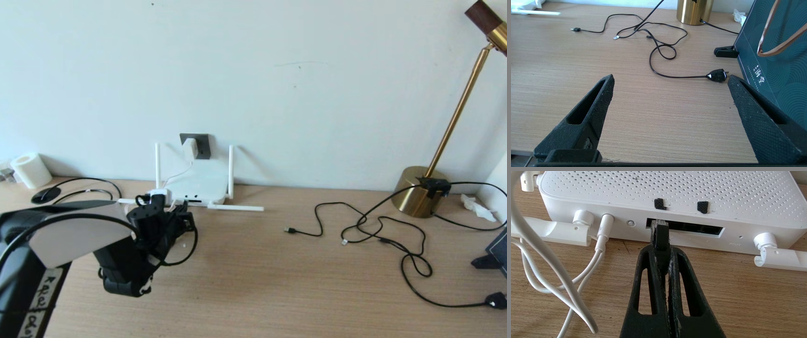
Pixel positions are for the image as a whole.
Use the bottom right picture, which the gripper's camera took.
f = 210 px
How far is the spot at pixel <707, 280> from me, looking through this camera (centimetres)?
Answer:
16.6 cm
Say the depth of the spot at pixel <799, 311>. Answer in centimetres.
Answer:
15.9 cm
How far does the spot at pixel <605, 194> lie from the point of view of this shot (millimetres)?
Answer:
152 mm
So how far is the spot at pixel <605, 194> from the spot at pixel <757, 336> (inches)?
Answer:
5.7 in
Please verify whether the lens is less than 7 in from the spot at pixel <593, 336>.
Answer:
yep
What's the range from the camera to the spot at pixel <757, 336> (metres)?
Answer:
0.143 m
